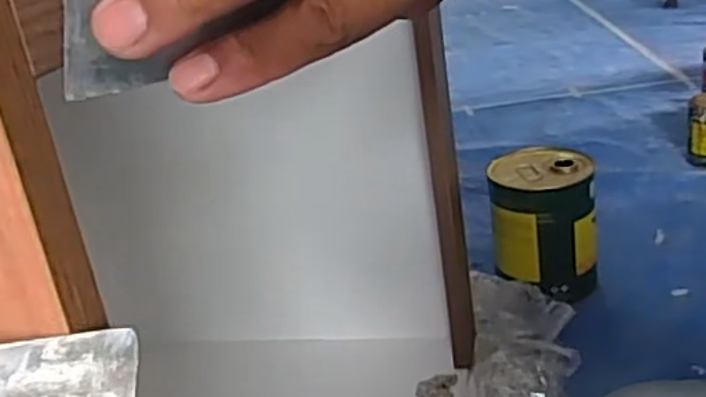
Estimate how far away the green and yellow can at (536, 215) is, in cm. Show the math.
Opposite edges: (552, 146), (552, 297)
Physical size ≈ 23.4 cm
Apparent size = 297 - 146 = 151 px
Focal length ≈ 810 px
Depth = focal length × physical size / apparent size = 810 × 23.4 / 151 = 125.5 cm
